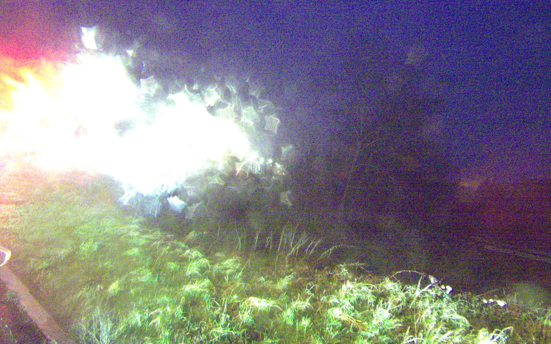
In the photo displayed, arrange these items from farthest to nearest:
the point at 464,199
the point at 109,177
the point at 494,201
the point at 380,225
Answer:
the point at 494,201
the point at 464,199
the point at 380,225
the point at 109,177

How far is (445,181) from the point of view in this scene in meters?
30.8

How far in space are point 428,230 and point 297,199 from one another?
82.7 ft

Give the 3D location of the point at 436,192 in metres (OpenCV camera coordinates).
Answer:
(16.18, 1.24, 28.65)

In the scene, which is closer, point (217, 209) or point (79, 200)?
point (79, 200)

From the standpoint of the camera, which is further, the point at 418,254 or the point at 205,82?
the point at 418,254

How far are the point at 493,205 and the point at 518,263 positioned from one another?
5921 cm

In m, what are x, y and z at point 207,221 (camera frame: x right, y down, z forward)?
(-5.57, 3.25, 22.87)

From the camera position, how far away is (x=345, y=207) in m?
26.8

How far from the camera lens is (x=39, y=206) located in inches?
250

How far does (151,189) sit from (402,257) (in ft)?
63.2

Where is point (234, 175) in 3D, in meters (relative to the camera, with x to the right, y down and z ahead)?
(-4.82, -0.51, 32.31)

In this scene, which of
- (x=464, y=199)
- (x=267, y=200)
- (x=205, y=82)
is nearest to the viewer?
(x=205, y=82)

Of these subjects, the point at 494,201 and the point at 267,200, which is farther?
the point at 494,201

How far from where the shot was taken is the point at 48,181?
10412mm

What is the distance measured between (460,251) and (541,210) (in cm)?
6443

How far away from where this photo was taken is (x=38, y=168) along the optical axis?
14.1 m

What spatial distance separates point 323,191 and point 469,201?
62.6m

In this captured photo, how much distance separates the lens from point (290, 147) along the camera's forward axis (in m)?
79.2

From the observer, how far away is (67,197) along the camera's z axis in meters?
7.68

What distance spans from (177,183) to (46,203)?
2192 centimetres

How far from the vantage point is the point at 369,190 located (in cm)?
3211

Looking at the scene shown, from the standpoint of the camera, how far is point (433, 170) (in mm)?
34689
